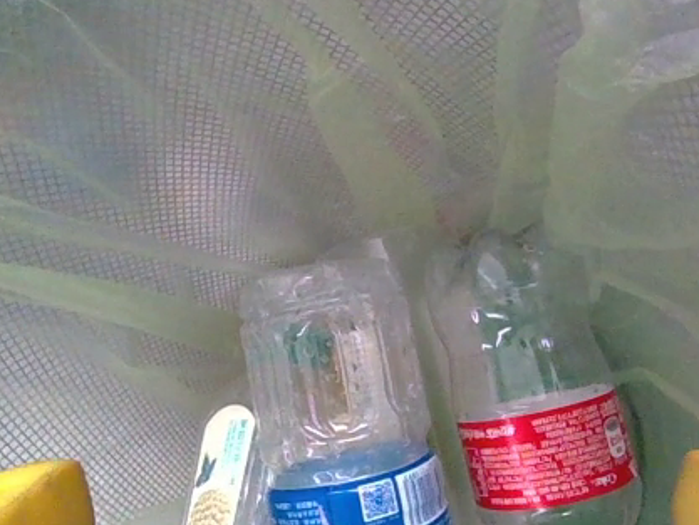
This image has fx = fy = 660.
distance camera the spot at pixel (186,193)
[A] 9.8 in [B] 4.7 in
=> [A]
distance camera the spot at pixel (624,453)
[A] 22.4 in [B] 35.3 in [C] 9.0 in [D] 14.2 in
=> [C]
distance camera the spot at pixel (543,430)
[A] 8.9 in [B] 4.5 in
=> [A]
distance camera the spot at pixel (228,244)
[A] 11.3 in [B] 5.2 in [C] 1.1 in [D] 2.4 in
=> [A]
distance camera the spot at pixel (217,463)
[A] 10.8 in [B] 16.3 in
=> [A]
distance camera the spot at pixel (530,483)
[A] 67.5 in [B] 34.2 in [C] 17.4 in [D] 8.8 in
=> [D]
